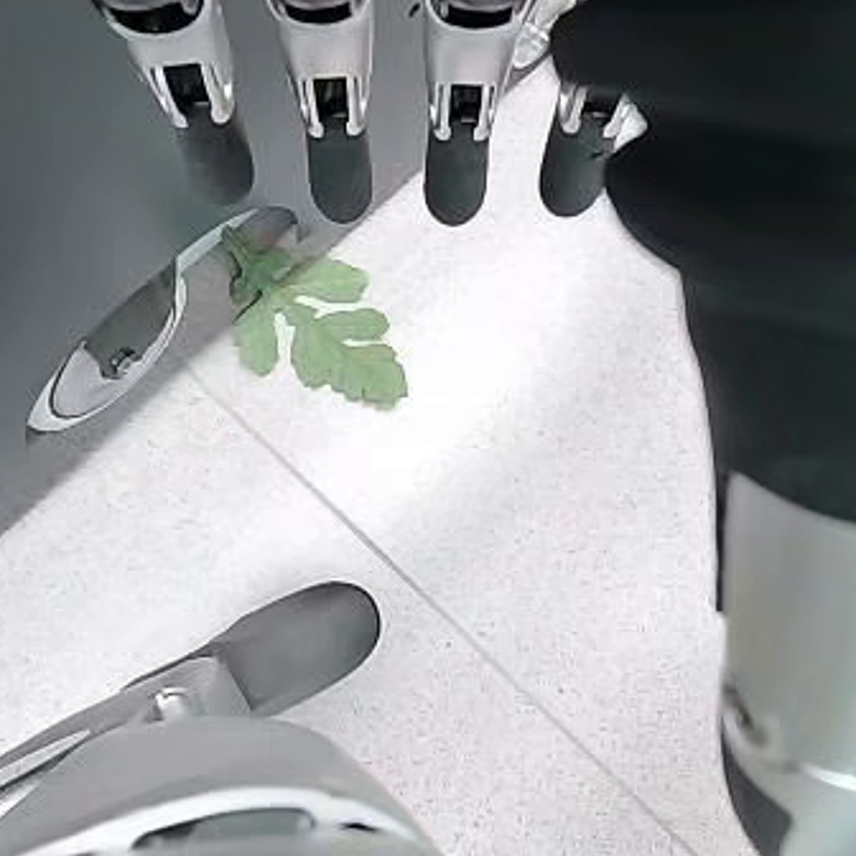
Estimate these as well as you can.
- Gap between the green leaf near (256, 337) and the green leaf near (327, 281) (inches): 0.8
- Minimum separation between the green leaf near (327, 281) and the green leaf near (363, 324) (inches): 0.4
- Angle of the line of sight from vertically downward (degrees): 25
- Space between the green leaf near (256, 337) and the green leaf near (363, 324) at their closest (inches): 1.5
